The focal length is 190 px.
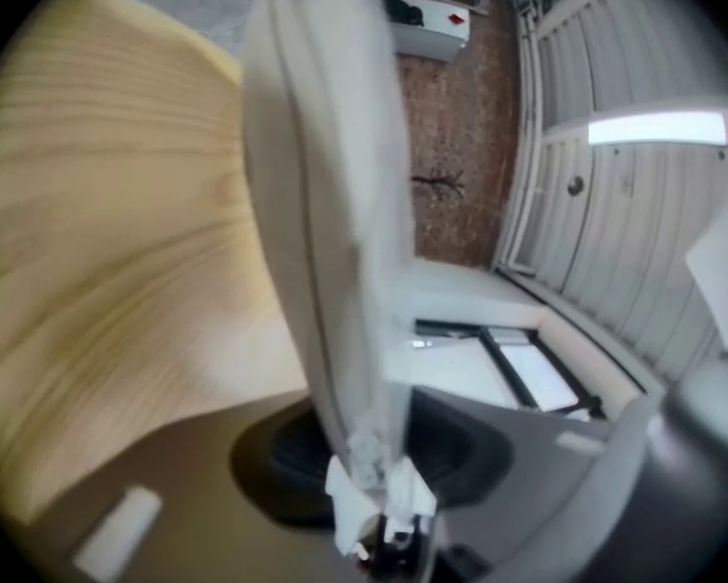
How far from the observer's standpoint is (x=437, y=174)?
2045 millimetres

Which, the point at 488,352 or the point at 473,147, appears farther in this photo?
the point at 473,147

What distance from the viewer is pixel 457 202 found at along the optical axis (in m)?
2.165

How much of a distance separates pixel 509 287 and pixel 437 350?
127.7 centimetres

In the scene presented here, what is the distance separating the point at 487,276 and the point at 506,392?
5.276 ft

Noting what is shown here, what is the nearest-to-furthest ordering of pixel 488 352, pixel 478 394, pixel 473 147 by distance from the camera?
pixel 478 394, pixel 488 352, pixel 473 147

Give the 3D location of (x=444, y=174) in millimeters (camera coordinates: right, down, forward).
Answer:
(985, -1450, 2037)

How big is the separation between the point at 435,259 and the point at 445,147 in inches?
57.29

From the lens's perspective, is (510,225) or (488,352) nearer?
(488,352)

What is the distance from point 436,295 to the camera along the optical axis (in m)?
1.484

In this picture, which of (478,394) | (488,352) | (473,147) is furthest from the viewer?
(473,147)

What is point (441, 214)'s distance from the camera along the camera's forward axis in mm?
2254

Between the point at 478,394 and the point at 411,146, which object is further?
the point at 411,146

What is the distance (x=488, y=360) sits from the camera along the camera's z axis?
133.7 centimetres

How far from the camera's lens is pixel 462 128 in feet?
5.767

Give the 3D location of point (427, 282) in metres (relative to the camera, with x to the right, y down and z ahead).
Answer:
(0.580, -0.081, 1.690)

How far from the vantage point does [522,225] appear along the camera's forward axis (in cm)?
181.3

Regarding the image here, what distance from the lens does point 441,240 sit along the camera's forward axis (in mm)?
2397

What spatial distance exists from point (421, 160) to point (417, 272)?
4.584 feet

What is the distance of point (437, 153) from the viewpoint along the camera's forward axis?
193.6 cm

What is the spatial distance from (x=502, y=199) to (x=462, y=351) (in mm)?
2115

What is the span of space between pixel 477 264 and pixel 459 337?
1457 mm

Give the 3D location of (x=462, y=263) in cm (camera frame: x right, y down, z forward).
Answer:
(138.6, -39.7, 251.2)
